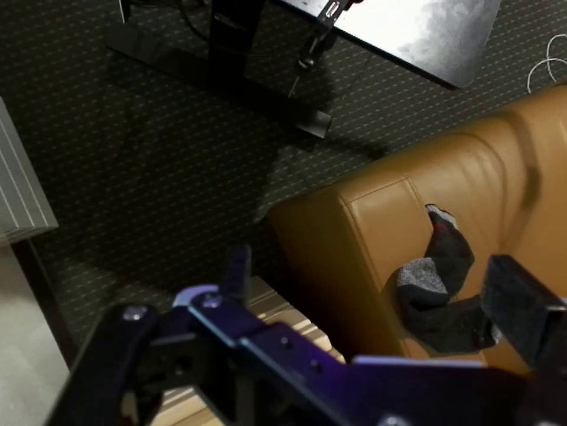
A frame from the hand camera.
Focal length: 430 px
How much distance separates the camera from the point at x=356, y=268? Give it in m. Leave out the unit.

0.614

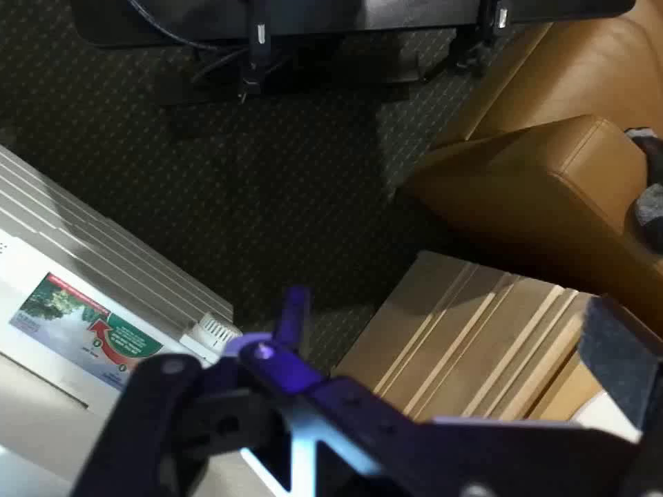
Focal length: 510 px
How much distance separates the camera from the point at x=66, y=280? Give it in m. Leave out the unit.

0.616

